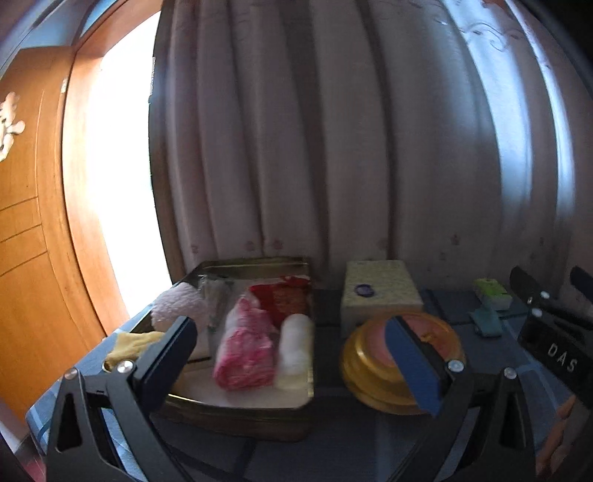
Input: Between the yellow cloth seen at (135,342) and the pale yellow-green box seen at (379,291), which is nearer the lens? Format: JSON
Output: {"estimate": "yellow cloth"}
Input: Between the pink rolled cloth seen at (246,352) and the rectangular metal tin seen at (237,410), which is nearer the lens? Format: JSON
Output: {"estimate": "rectangular metal tin"}
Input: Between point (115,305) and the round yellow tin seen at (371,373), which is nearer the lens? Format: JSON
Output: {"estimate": "round yellow tin seen at (371,373)"}
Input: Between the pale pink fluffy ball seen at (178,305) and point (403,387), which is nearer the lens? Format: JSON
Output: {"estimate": "point (403,387)"}
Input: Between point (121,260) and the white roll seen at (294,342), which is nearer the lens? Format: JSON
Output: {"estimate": "white roll seen at (294,342)"}
